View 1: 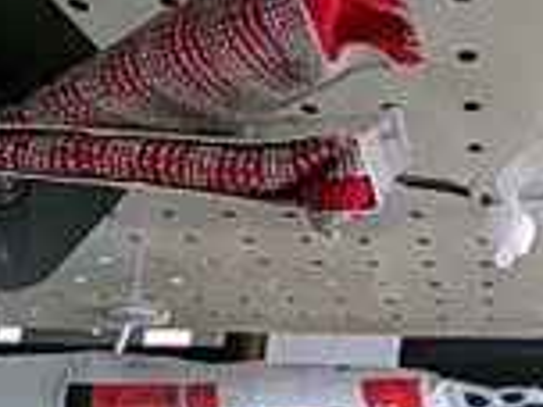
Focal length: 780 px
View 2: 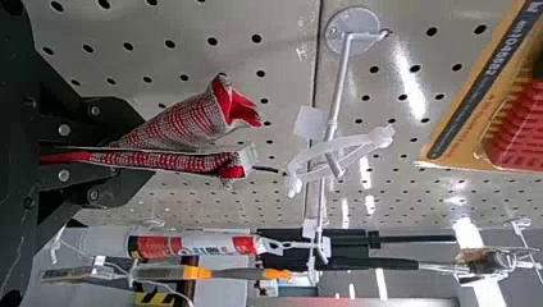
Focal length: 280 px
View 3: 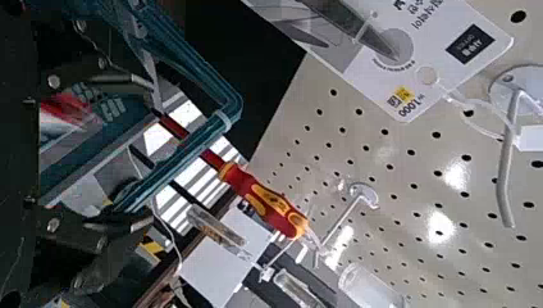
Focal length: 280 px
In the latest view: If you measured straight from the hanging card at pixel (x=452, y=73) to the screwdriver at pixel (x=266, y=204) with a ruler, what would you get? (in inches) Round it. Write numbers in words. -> Seven inches
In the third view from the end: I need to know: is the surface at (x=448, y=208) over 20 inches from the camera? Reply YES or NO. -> NO
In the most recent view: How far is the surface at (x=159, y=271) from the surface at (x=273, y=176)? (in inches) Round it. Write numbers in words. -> Thirty-eight inches
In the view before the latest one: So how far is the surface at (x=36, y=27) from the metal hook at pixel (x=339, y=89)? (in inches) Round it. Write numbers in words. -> Eight inches
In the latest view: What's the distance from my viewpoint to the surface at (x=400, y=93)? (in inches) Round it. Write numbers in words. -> Six inches
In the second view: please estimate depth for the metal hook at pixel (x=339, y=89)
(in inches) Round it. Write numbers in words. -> Six inches
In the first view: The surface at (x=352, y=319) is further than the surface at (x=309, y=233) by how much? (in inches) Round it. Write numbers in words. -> Four inches
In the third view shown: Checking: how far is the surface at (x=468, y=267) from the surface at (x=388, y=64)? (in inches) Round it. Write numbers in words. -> Ten inches
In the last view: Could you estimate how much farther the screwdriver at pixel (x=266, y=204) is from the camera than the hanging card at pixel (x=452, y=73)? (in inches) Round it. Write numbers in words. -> Five inches
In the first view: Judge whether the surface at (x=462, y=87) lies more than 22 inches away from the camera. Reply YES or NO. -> NO
